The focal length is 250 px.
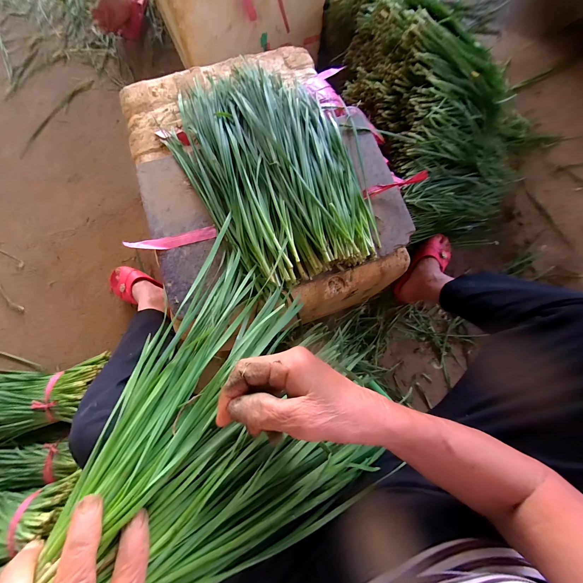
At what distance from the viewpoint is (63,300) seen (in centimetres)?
70.1

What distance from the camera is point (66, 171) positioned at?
79.9 cm

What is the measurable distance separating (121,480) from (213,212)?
0.350 meters

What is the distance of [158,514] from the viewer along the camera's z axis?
0.623ft

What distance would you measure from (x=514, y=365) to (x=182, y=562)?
438 millimetres

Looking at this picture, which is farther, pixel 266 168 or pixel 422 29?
pixel 422 29

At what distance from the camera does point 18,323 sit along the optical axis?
0.686 metres

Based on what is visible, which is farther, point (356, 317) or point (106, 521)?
point (356, 317)

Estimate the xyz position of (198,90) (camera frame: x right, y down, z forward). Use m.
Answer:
(-0.171, -0.368, 0.455)

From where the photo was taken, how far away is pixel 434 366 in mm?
677

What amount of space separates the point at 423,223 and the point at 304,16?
700 millimetres

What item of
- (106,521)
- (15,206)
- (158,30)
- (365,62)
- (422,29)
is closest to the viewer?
(106,521)

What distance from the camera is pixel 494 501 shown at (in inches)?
9.23

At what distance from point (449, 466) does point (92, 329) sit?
0.832 m

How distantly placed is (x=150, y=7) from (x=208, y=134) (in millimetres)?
1017

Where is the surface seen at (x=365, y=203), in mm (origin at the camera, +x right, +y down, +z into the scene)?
(128, -152, 429)

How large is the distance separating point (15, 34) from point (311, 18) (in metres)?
1.092

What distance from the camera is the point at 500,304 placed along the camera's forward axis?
1.384 ft

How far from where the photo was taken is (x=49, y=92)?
2.821 ft

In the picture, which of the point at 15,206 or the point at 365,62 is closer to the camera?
the point at 365,62

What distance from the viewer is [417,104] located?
1.744ft

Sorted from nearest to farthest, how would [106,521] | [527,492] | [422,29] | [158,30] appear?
1. [106,521]
2. [527,492]
3. [422,29]
4. [158,30]

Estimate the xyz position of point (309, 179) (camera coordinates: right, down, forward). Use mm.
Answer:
(27, -171, 378)
